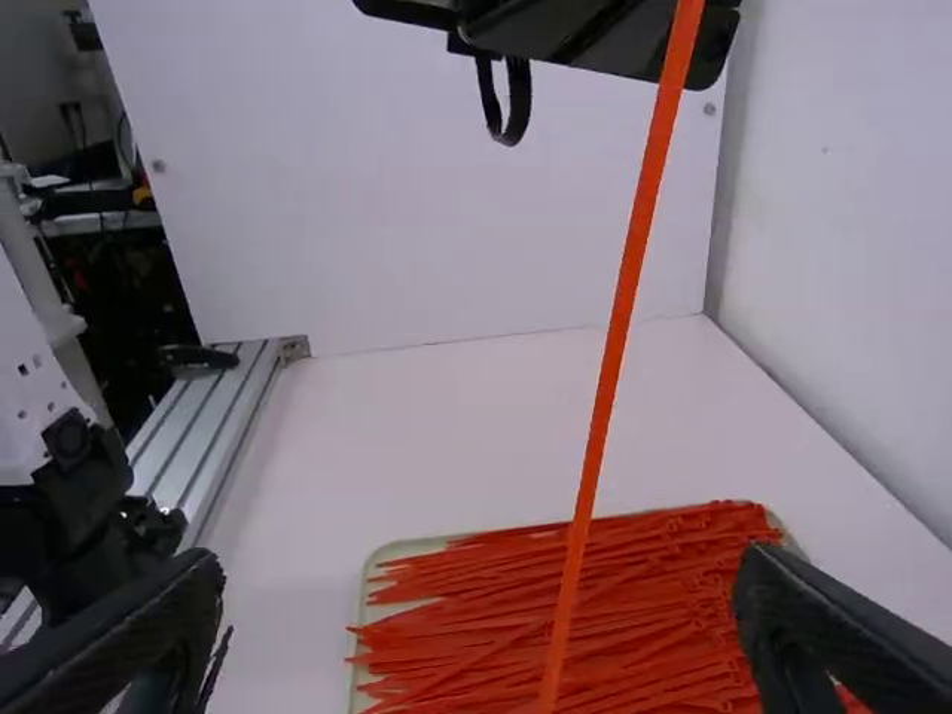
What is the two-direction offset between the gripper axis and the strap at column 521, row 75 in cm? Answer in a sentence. 1.4 centimeters right and 7.5 centimeters up should do it.
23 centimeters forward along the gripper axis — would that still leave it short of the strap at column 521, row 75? no
